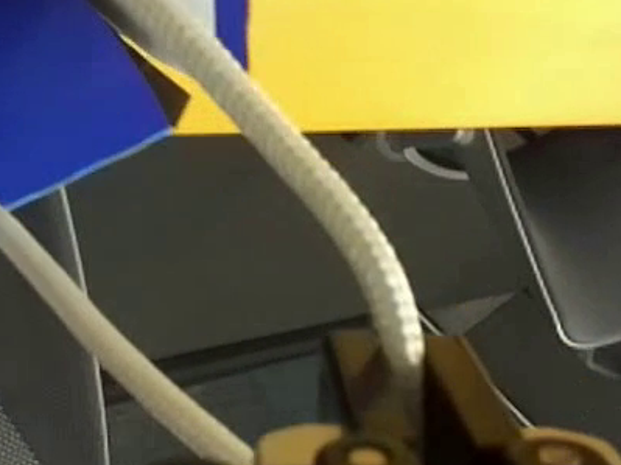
From the camera, how far is the spot at pixel <421, 251> in feet? Number only.
13
What is the depth value of the spot at pixel <374, 182> in feet? Number only.
11
How far does the camera sit from the spot at pixel <438, 39> in feet? Number only.
3
What distance is the spot at pixel <246, 304> from the camera at in feet? Number only.
12
In this picture, how far from the camera is the spot at pixel <497, 370> in feet? Number only.
15
How long would a straight line from the spot at pixel <421, 251> to the spot at pixel <497, 370> be in feet? Number only.
3
Determine whether the spot at pixel <592, 322> is located at a distance greater than 2 feet from the camera. Return a boolean.
true
how far apart the spot at pixel <246, 304> and the spot at pixel <592, 322>
I need it in feet. Number only.
8
